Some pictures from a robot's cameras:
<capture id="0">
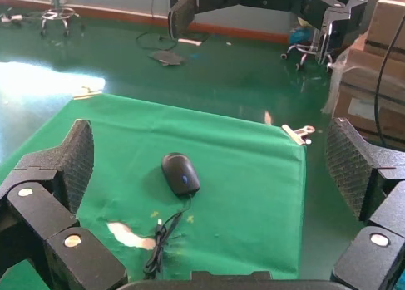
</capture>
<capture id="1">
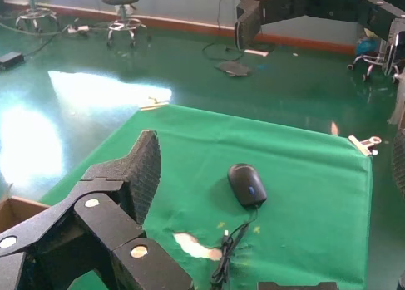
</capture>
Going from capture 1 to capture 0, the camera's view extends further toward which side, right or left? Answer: right
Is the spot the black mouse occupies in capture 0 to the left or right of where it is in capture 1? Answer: left
